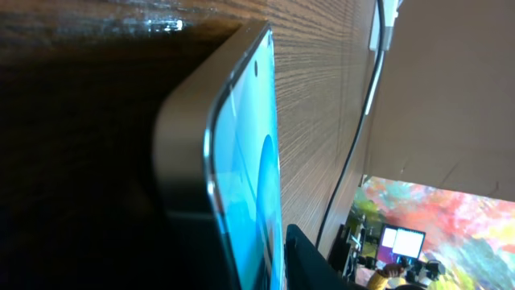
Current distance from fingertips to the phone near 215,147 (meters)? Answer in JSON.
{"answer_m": 0.060}

